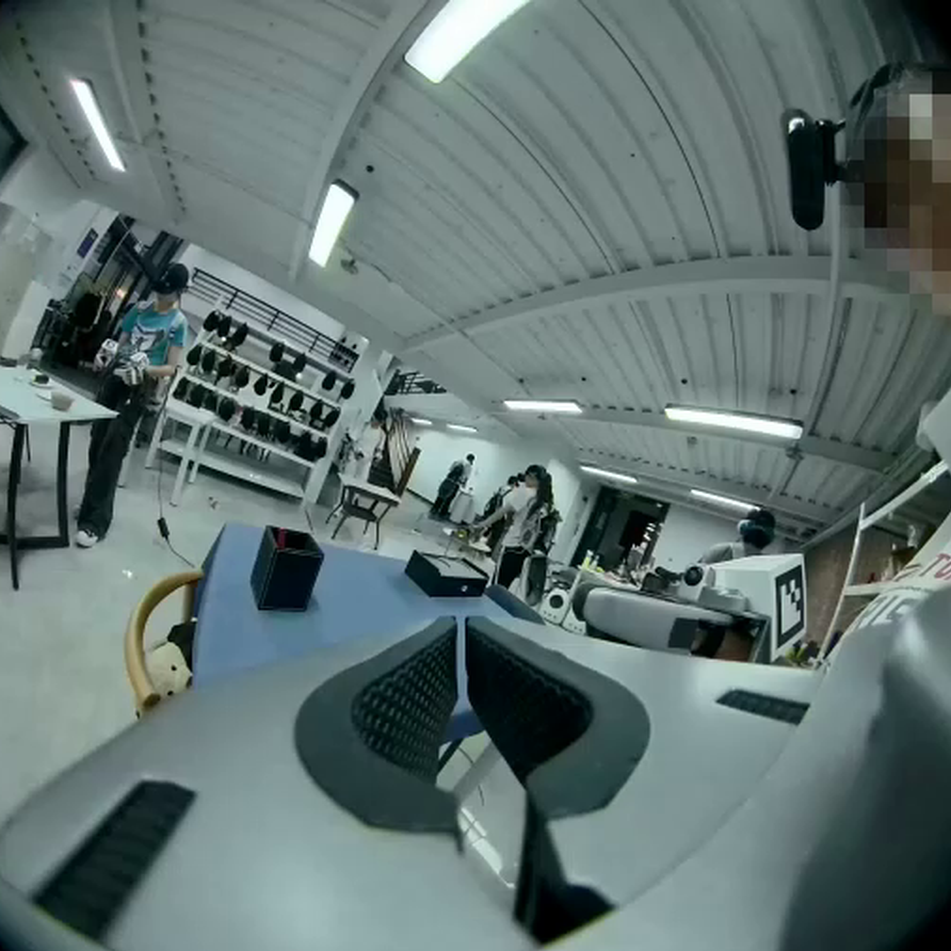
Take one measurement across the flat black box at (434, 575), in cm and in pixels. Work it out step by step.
Physical span ≈ 26.3 cm
Edges: (405, 570), (487, 584)
Span in pixels = √((487 − 405)² + (584 − 570)²) = 83 px
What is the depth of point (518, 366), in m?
3.61
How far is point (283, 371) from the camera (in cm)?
294.8
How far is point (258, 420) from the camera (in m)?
2.89
